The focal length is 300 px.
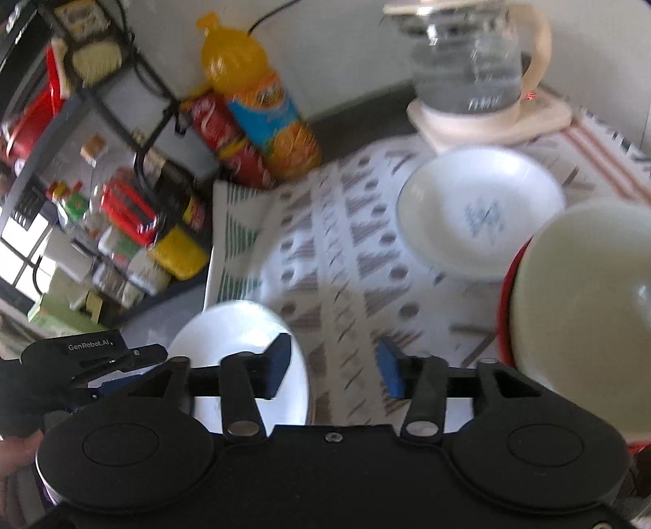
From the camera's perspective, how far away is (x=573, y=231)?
150 millimetres

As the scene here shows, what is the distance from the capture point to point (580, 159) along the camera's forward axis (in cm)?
26.8

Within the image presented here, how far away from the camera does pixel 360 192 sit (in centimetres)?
37.6

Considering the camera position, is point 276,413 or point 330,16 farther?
point 330,16

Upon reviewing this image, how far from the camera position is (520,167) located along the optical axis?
271 millimetres

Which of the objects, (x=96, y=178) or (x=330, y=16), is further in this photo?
(x=330, y=16)

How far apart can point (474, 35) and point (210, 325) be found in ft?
1.392

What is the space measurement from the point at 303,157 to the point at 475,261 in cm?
28.0

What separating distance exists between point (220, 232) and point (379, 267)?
0.688 feet

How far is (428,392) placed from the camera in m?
0.071

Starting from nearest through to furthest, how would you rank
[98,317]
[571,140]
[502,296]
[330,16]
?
1. [502,296]
2. [571,140]
3. [330,16]
4. [98,317]

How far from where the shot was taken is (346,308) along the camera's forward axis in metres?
0.296

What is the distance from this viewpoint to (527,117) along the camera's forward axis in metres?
0.305

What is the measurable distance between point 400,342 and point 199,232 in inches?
10.98

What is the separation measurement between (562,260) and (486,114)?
227 mm

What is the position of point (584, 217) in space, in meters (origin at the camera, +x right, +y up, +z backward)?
(0.164, 0.034, -0.146)

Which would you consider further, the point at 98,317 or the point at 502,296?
the point at 98,317

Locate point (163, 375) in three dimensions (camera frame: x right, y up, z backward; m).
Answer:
(-0.051, -0.032, -0.076)

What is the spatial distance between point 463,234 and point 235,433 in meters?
0.286

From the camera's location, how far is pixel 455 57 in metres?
0.245

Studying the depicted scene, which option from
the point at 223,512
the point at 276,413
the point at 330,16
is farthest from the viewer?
the point at 330,16

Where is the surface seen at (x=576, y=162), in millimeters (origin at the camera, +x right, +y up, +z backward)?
(301, 133, -270)

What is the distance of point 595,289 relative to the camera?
14.7 centimetres
